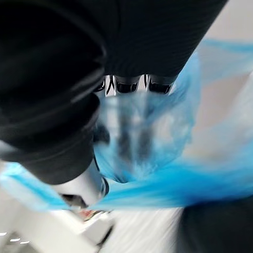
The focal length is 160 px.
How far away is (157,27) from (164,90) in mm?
80

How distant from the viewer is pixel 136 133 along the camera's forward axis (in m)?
0.132

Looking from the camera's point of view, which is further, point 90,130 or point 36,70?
point 90,130

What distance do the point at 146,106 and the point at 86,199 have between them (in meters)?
0.082

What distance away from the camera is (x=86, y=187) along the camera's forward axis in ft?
0.283

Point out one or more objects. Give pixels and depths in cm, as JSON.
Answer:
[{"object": "bag", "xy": [162, 132], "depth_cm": 14.6}]

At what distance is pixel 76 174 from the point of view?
76 millimetres

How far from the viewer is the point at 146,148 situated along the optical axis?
13.8 cm

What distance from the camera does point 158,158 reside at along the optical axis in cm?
14.7

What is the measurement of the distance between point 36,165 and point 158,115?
0.104 metres

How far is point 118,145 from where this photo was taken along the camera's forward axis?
12.9cm

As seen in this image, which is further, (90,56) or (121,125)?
(121,125)

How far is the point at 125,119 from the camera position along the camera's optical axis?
127 mm

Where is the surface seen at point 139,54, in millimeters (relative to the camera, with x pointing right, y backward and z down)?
(5, -63, -28)

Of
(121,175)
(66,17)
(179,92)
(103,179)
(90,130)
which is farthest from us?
(179,92)

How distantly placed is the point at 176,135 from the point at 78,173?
10.9 cm

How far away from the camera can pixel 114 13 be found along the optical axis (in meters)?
0.044

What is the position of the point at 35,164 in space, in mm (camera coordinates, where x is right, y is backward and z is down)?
(-35, -59, 15)
